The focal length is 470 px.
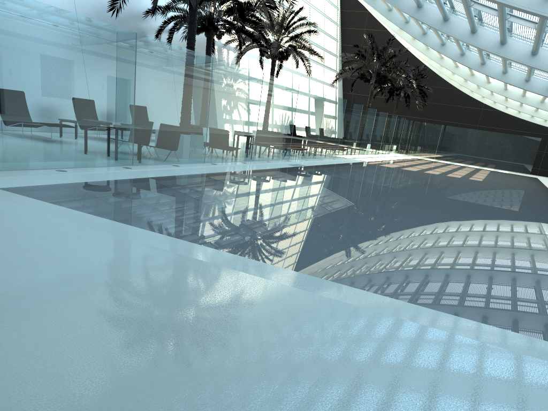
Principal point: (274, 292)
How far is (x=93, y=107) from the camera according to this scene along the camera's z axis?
9023 mm

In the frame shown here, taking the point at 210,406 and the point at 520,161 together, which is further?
the point at 520,161

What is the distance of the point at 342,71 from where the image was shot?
28.9m

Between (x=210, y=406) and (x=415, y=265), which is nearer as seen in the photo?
(x=210, y=406)

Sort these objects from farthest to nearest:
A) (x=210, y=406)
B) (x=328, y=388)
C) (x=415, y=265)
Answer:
(x=415, y=265) → (x=328, y=388) → (x=210, y=406)

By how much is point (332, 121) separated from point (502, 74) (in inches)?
284

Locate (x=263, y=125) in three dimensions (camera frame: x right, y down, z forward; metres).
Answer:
(-0.34, -5.45, 15.25)

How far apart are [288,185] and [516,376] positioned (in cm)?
862

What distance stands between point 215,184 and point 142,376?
25.2 ft

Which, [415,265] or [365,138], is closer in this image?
[415,265]

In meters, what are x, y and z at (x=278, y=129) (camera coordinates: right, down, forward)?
(0.16, -5.68, 16.29)

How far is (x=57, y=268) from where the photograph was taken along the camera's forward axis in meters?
3.95

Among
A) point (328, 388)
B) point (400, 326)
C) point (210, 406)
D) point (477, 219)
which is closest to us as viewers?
point (210, 406)

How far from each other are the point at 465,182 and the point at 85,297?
19.5 m

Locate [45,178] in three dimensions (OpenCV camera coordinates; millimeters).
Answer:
(-3807, -1895, 7764)

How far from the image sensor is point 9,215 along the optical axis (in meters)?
5.26

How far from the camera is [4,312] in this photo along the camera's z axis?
10.1ft

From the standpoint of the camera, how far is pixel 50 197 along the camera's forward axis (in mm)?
6608

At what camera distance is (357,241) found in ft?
21.8

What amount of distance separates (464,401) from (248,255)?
3.02 m

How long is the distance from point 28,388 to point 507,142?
130 feet

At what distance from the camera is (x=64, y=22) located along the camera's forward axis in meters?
7.99

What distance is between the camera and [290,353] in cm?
309
